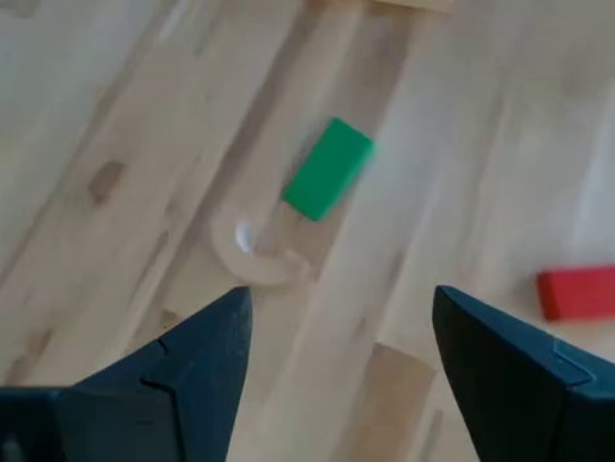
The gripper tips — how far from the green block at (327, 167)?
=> About 161 millimeters straight-line.
